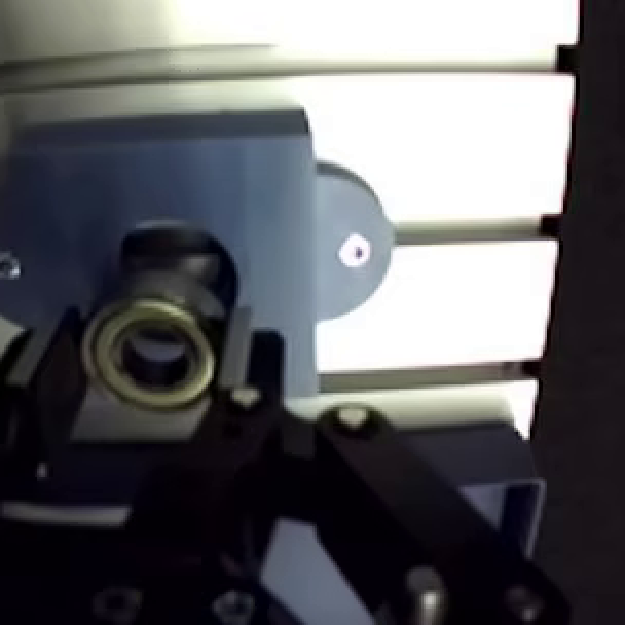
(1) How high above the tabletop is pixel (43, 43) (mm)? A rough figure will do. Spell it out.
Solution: zero millimetres
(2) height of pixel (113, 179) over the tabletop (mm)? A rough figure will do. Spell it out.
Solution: twenty-four millimetres
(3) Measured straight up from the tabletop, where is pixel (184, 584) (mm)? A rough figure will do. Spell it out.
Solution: one hundred forty-one millimetres
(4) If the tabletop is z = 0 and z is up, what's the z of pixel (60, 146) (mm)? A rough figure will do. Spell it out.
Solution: twenty-two millimetres
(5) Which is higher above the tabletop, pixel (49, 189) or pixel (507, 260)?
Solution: pixel (49, 189)
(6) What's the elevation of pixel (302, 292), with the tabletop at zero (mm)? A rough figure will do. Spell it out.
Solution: twenty-four millimetres
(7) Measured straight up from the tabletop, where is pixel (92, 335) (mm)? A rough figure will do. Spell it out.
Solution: fifty-three millimetres
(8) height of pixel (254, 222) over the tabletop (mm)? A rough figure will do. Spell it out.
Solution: twenty-three millimetres
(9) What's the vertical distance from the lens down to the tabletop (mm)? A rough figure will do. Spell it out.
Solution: two hundred one millimetres
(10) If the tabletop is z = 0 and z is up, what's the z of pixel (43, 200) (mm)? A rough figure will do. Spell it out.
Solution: twenty-four millimetres
